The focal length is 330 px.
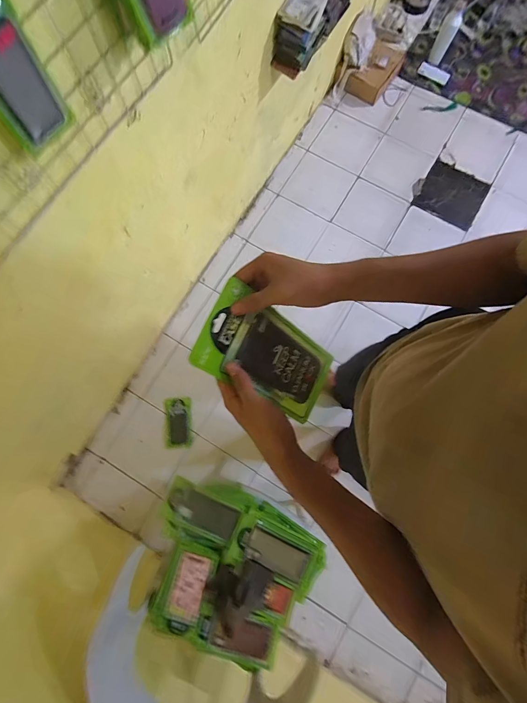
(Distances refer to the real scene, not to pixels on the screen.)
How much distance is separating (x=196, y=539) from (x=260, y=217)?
1.35m

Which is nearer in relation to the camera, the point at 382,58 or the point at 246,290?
the point at 246,290

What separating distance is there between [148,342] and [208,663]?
1075 mm

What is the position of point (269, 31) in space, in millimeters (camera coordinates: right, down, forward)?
(19, -996, 1023)

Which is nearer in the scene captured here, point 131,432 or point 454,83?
point 131,432

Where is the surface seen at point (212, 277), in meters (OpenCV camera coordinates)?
(-0.236, -0.343, 1.519)

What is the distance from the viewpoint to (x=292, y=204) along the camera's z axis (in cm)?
160.4

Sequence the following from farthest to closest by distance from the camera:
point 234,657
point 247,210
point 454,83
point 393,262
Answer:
point 454,83 > point 247,210 > point 234,657 > point 393,262

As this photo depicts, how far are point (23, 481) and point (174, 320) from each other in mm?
803

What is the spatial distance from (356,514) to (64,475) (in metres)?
1.30

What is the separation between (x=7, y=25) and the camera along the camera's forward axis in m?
0.44

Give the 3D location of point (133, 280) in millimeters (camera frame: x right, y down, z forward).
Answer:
(-446, -242, 1120)

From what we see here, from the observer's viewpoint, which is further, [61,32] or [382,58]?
[382,58]

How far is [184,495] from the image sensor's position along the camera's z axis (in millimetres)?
847

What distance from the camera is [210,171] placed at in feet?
3.66

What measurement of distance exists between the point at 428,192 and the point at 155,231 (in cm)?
134.9

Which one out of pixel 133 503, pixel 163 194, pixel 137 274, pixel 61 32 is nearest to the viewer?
pixel 61 32

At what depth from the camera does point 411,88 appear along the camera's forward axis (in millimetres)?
1718

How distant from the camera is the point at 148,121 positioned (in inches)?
31.31

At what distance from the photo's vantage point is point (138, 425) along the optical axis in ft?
4.61

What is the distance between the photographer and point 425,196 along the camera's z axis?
160.7 centimetres

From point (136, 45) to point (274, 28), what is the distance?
62.8cm

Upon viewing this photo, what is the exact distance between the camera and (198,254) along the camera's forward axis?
53.11 inches
